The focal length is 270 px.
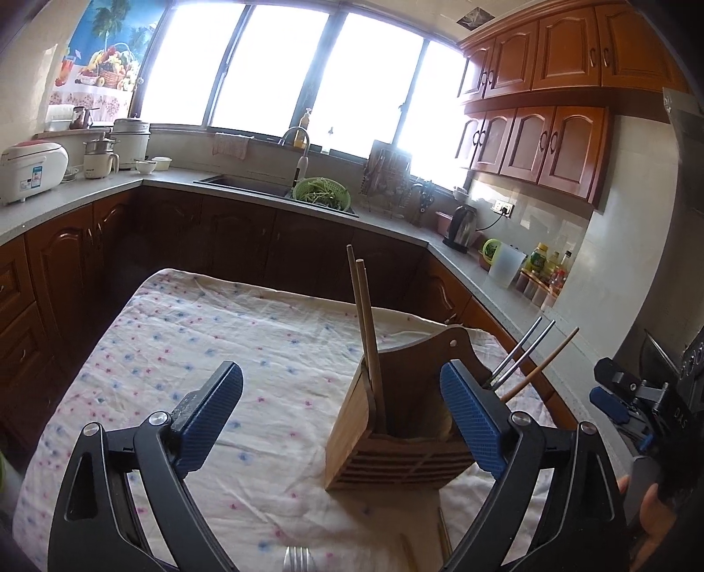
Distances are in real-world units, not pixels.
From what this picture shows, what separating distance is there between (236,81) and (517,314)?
6.915ft

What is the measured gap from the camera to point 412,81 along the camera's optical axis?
146.8 cm

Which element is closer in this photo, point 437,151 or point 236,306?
point 236,306

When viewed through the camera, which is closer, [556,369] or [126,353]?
[126,353]

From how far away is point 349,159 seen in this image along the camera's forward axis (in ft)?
5.199

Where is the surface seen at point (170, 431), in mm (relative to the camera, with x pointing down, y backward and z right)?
(43, -62, -51)

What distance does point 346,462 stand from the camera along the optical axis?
0.192 meters

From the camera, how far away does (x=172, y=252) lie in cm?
115.3

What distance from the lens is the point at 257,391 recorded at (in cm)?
31.5

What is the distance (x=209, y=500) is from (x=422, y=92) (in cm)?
222.5

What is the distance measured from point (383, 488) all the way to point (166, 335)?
1.151 feet

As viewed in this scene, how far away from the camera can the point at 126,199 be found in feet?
2.955

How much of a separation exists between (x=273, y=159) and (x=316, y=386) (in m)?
1.510

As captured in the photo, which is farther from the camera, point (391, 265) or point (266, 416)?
point (391, 265)

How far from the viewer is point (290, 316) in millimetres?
473

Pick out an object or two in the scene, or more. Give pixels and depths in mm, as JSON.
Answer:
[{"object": "wooden utensil holder", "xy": [396, 422], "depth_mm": 232}]

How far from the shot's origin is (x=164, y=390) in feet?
0.859

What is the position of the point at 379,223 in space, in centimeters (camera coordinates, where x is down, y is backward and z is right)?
(-31.7, -128.3, 19.8)
